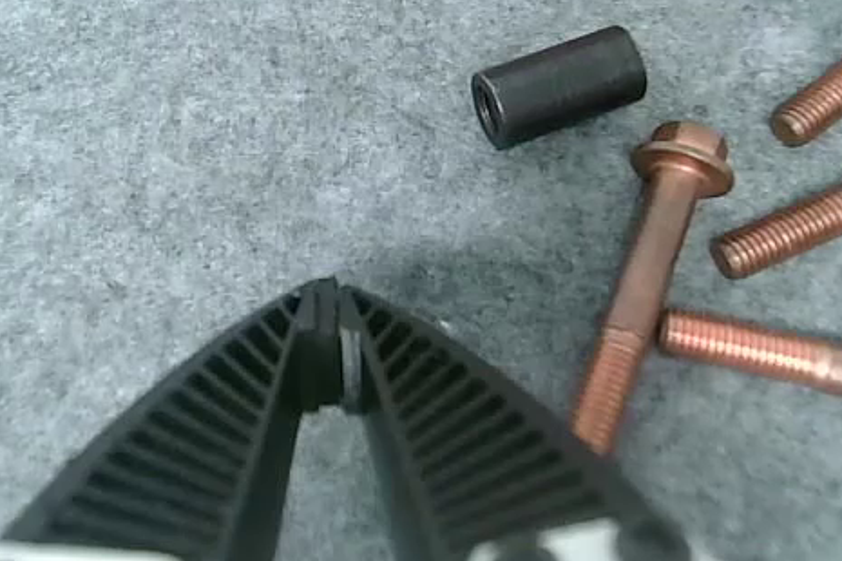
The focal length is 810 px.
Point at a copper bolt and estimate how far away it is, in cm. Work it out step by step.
Pixel: (683, 167)
Edge pixels: (579, 394), (702, 125)
Span in the image = √((702 − 579)² + (394 − 125)²) = 296 px
Physical span ≈ 5.9 cm
Depth = focal length × physical span ÷ span in the image = 810 × 5.9 ÷ 296 = 16.1 cm
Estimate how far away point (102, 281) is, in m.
0.17
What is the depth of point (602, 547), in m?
0.07
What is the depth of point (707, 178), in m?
0.17
